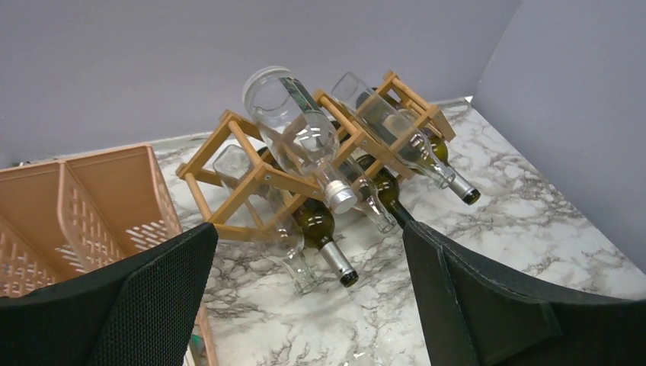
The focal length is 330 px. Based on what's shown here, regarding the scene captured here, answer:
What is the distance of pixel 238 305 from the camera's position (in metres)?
0.526

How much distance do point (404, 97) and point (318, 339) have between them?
1.412 feet

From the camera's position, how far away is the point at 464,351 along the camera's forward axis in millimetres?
89

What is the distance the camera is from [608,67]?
2.263ft

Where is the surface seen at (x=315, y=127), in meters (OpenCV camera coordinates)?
(-0.014, -0.077, 0.428)

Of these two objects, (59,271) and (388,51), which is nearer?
(59,271)

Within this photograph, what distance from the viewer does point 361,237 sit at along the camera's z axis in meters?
0.638

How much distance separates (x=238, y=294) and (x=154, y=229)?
17.0 centimetres

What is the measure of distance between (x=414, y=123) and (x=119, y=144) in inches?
24.72

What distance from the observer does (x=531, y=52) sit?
0.835 m

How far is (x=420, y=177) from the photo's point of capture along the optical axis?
76.5 cm

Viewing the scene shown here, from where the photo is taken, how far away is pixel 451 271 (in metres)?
0.098

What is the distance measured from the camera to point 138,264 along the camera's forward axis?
93 mm

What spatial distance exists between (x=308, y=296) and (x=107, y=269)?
48.6 centimetres

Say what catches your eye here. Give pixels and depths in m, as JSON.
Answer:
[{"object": "dark bottle", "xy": [316, 225], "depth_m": 0.523}, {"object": "rack", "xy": [207, 146], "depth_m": 0.476}]

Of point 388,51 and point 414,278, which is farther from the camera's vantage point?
point 388,51

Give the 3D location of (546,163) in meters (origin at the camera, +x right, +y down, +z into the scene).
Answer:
(0.575, -0.061, 0.853)

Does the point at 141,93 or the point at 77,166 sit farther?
the point at 141,93
